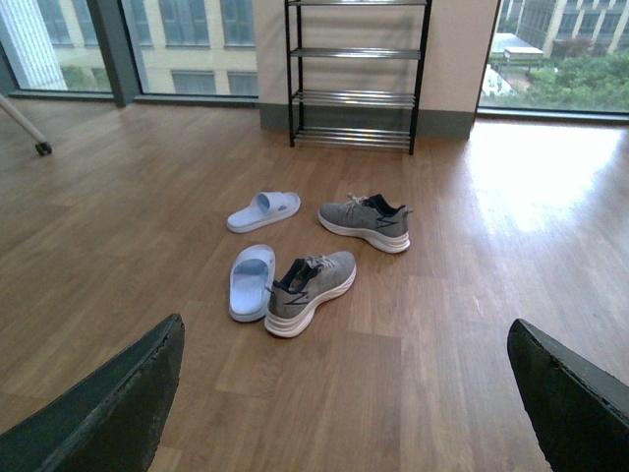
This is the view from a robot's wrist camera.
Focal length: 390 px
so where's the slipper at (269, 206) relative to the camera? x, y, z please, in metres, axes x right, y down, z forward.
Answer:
(-0.123, -0.092, 1.077)
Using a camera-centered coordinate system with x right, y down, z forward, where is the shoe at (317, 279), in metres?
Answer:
(0.006, 0.076, 0.763)
